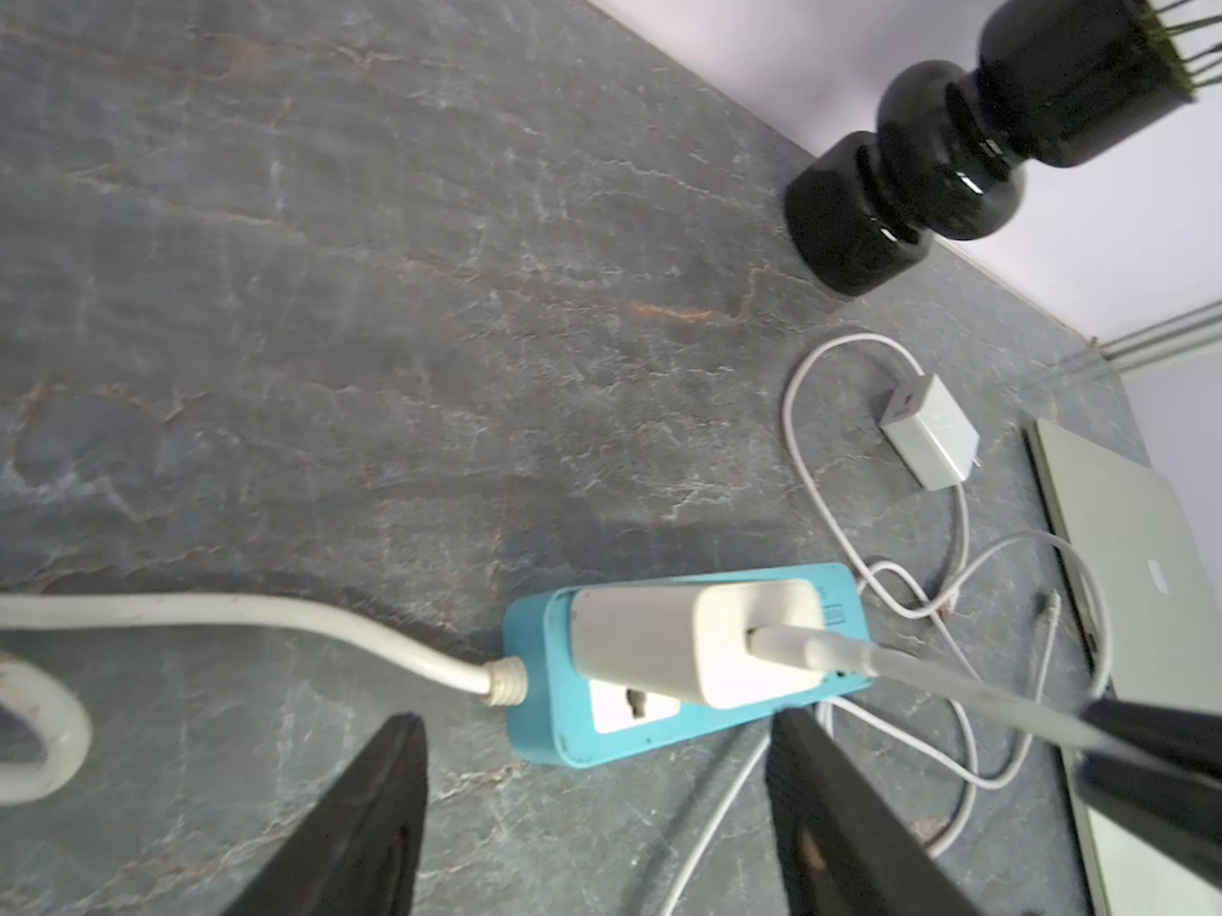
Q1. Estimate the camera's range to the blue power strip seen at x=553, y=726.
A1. It's 6.9 in away.

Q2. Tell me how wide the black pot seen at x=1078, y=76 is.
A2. 3.5 in

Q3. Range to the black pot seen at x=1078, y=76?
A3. Around 10.9 in.

